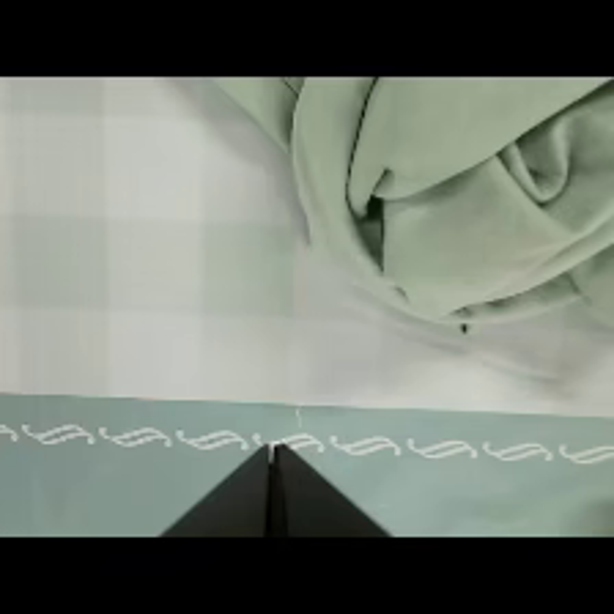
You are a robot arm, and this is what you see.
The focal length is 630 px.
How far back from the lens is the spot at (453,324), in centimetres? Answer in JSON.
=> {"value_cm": 28.8}
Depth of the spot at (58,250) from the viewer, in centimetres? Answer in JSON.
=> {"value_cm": 27.9}
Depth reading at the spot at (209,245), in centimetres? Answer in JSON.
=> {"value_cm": 28.0}
